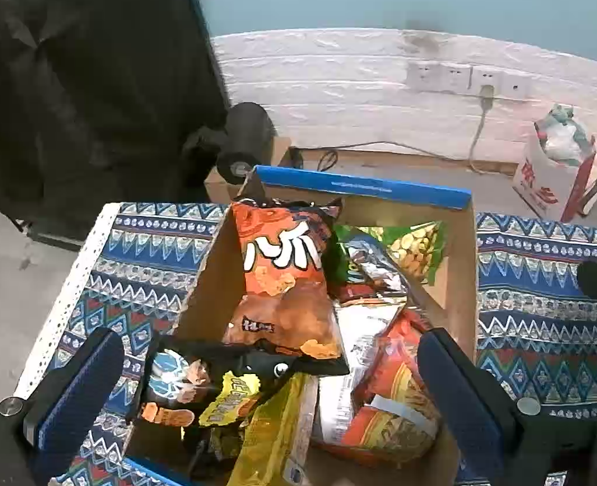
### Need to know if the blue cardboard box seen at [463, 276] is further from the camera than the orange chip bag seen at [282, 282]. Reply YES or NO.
YES

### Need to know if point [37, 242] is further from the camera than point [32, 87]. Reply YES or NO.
YES

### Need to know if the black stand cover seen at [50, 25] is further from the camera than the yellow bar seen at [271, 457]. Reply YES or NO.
YES

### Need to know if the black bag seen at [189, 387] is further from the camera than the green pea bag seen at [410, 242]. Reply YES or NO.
NO

